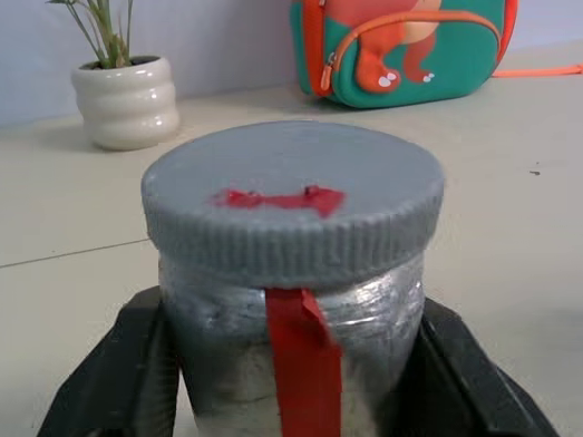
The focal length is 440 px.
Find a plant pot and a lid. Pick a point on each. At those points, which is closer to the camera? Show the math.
Plant pot: at (125, 104), depth ≈ 44.9 cm
Lid: at (291, 200), depth ≈ 6.1 cm
Compare the depths: 6.1 < 44.9
Closer: lid
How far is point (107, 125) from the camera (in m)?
0.464
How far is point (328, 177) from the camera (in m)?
0.067
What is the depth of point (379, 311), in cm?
6.2
